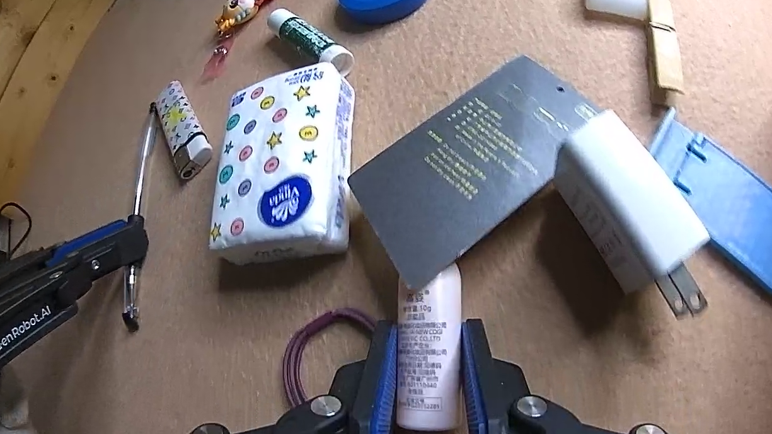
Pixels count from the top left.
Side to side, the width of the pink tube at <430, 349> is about 1.8 cm.
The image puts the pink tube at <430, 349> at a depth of 10.7 cm.
